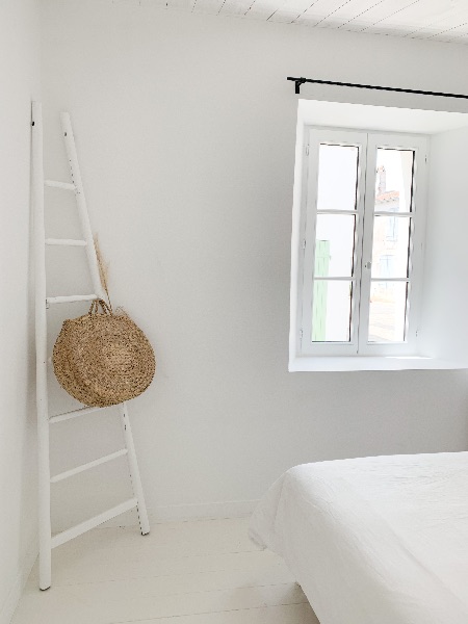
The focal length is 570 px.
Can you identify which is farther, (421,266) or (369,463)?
(421,266)

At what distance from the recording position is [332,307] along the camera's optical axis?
3434 millimetres

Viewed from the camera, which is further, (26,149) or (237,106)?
(237,106)

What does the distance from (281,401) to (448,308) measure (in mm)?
1220

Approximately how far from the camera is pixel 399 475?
2062 millimetres

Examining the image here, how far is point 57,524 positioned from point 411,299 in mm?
2376

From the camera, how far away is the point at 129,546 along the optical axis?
8.63ft

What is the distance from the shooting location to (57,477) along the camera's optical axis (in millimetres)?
2422

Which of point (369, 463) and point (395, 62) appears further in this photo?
point (395, 62)

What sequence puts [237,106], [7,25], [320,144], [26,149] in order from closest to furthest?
1. [7,25]
2. [26,149]
3. [237,106]
4. [320,144]

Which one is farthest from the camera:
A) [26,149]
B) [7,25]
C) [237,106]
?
[237,106]

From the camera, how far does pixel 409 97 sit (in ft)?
9.75

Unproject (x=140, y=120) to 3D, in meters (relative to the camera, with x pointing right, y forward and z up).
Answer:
(-0.44, 2.68, 0.91)

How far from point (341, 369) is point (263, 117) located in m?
1.37

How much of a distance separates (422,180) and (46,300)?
2.36 meters

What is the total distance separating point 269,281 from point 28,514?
156 centimetres

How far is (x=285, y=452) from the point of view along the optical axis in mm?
2992

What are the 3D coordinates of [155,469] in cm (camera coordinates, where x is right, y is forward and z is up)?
(-39, 285, -79)

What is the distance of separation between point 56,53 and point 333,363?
2102 millimetres

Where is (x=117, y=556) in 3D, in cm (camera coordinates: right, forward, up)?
(-52, 254, -109)

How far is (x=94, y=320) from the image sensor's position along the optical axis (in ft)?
8.07

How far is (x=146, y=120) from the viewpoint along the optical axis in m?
2.69

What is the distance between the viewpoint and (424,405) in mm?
3158
